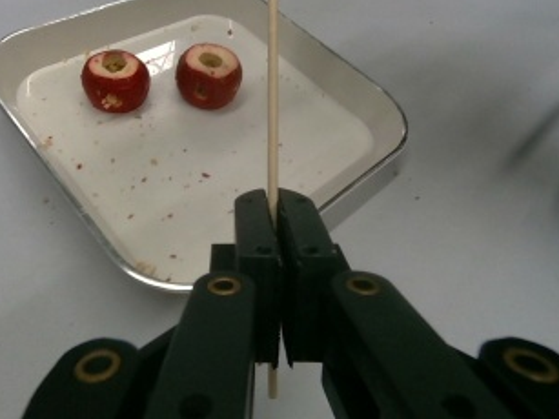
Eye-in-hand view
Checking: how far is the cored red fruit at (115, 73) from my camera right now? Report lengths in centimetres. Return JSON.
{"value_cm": 16.9}

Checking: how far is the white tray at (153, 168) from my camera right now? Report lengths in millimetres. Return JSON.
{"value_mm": 166}

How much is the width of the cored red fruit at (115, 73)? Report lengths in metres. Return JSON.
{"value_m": 0.029}

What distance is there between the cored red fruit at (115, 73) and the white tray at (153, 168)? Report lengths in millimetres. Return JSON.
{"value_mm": 44}

